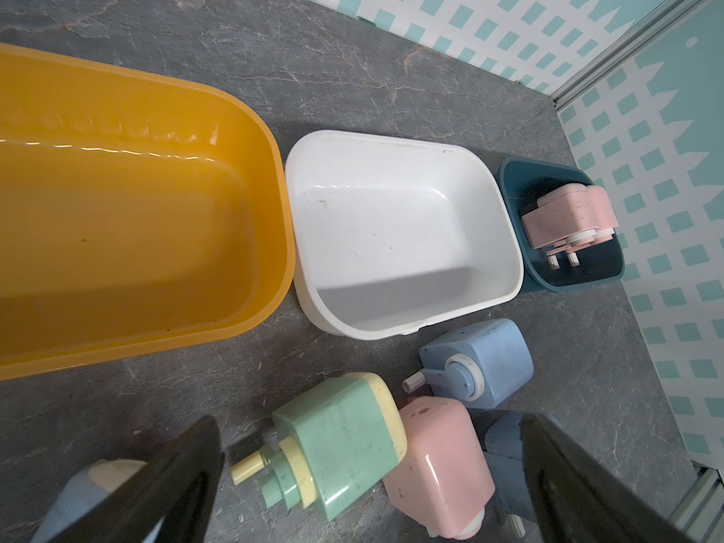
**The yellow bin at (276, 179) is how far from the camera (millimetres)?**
In this image, the depth of the yellow bin at (276, 179) is roughly 214 millimetres.

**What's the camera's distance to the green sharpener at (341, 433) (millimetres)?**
The green sharpener at (341, 433) lies at roughly 175 millimetres from the camera.

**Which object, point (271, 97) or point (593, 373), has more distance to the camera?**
Comparing point (271, 97) with point (593, 373), the object at greater depth is point (593, 373).

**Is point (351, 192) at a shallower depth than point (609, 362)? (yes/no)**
Yes

